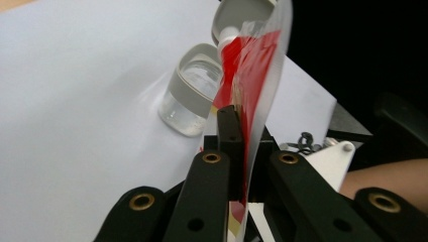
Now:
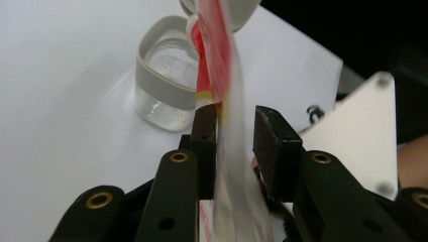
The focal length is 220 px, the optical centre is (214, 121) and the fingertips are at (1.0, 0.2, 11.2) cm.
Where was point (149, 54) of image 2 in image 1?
[184, 69]
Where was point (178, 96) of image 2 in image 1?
[200, 104]
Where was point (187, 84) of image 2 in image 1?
[207, 95]
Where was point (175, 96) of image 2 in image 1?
[197, 103]
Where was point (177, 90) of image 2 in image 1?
[200, 98]
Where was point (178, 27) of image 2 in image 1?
[207, 53]
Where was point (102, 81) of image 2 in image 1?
[134, 85]
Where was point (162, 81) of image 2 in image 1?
[190, 89]
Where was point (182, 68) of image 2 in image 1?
[202, 85]
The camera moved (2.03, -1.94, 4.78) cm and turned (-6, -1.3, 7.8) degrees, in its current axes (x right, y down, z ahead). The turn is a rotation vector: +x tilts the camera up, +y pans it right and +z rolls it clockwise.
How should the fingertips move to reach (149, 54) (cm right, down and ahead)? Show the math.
Match in image 1: (184, 69)
Lens distortion: small
With the camera's turn undone = (184, 69) rotated by (6, 1.3, -7.8) degrees = (180, 49)
Parallax in x = 180 - 149 = 31 px
Pixels from centre = 180 - 214 = -34 px
Depth = (focal length * move right - pixels from centre * move ahead) / parallax = (220 * 2.03 - (-34) * 4.78) / 31 = (446.6 - (-162.52)) / 31 = 609.12 / 31 = 19.6 cm
Right of the camera = (x - centre x) * depth / focal length = (149 - 214) * 19.6 / 220 = -5.8 cm
Down from the camera = (y - centre y) * depth / focal length = (54 - 121) * 19.6 / 220 = -6.0 cm
From the fingertips = (right, down, depth) - fingertips = (-5.8, -6.0, 19.6) - (1.0, 0.2, 11.2) = (-6.8, -6.2, 8.4) cm
Between the fingers? no
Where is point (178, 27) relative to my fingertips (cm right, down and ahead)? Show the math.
Match in image 1: (207, 53)
Lens distortion: small
With the camera's turn undone = (207, 53) rotated by (6, 1.3, -7.8) degrees = (201, 28)
Parallax in x = 201 - 178 = 23 px
Pixels from centre = 201 - 214 = -13 px
Depth = (focal length * move right - pixels from centre * move ahead) / parallax = (220 * 2.03 - (-13) * 4.78) / 23 = (446.6 - (-62.14)) / 23 = 508.74 / 23 = 22.1 cm
Right of the camera = (x - centre x) * depth / focal length = (178 - 214) * 22.1 / 220 = -3.6 cm
Down from the camera = (y - centre y) * depth / focal length = (27 - 121) * 22.1 / 220 = -9.4 cm
From the fingertips = (right, down, depth) - fingertips = (-3.6, -9.4, 22.1) - (1.0, 0.2, 11.2) = (-4.6, -9.6, 10.9) cm
Between the fingers? no
